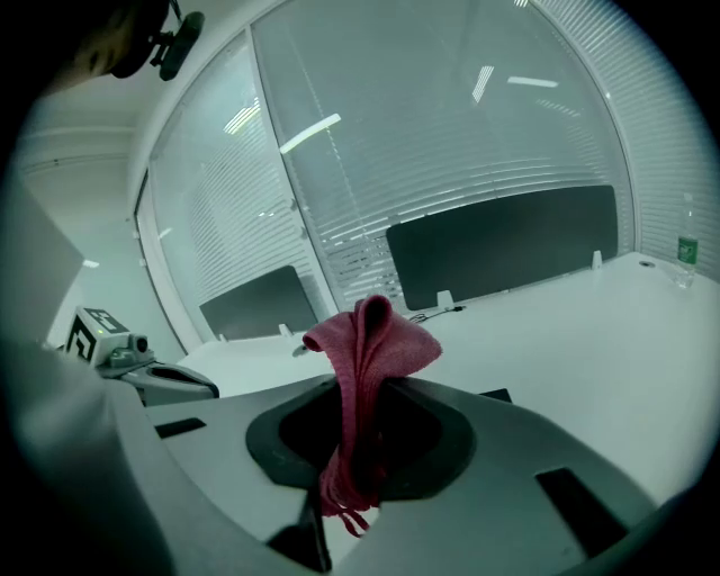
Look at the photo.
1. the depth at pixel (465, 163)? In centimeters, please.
The depth at pixel (465, 163) is 33.7 cm.
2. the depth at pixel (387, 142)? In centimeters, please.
The depth at pixel (387, 142) is 36.9 cm.
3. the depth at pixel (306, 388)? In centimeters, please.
The depth at pixel (306, 388) is 7.8 cm.
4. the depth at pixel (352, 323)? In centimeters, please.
The depth at pixel (352, 323) is 10.7 cm.
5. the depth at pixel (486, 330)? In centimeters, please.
The depth at pixel (486, 330) is 30.8 cm.
